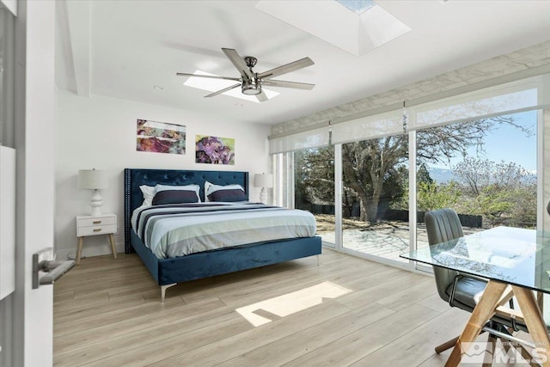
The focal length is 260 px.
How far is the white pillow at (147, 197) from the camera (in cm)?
415.2
